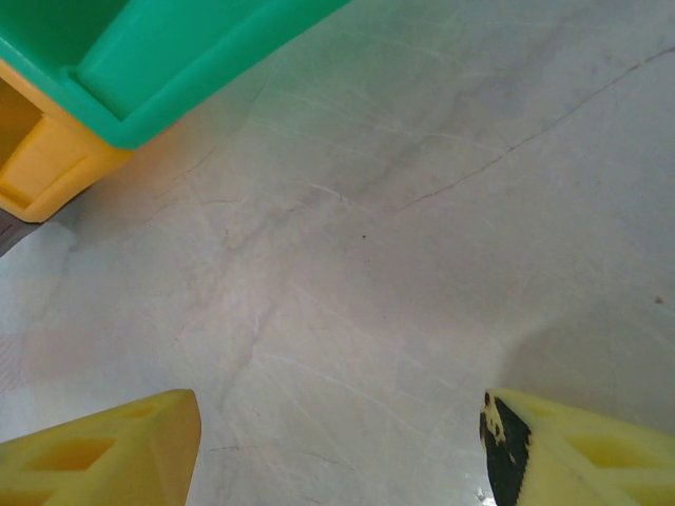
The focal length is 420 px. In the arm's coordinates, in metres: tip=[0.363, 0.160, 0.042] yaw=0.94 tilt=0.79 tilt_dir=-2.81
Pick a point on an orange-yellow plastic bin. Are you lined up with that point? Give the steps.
Orange-yellow plastic bin: at (42, 170)
Spot straight below the gripper: (404, 377)
Offset right in the image ≈ -0.157 m
Offset up in the image ≈ 0.071 m
Image right, in the arm's axes = (cos(yaw), sin(yaw)) = (cos(0.94), sin(0.94)) = (0.590, 0.808)
Image up, in the arm's axes = (-sin(yaw), cos(yaw)) = (-0.808, 0.590)
Move = offset right · image right + offset up · image up = -0.157 · (0.590, 0.808) + 0.071 · (-0.808, 0.590) = (-0.150, -0.085) m
New position = tip + move = (0.363, 0.160) + (-0.150, -0.085) = (0.213, 0.075) m
Length of the move = √((-0.150)² + (-0.085)²) = 0.172 m
Lined up (within 0.02 m)? 0.172 ≥ 0.02, so no
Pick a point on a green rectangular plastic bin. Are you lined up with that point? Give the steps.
Green rectangular plastic bin: at (159, 63)
Spot straight below the gripper: (404, 377)
Offset right in the image ≈ -0.051 m
Offset up in the image ≈ 0.087 m
Image right, in the arm's axes = (cos(yaw), sin(yaw)) = (cos(0.94), sin(0.94)) = (0.590, 0.808)
Image up, in the arm's axes = (-sin(yaw), cos(yaw)) = (-0.808, 0.590)
Move = offset right · image right + offset up · image up = -0.051 · (0.590, 0.808) + 0.087 · (-0.808, 0.590) = (-0.100, 0.010) m
New position = tip + move = (0.363, 0.160) + (-0.100, 0.010) = (0.263, 0.170) m
Length of the move = √((-0.100)² + 0.010²) = 0.100 m
Lined up (within 0.02 m)? 0.100 ≥ 0.02, so no
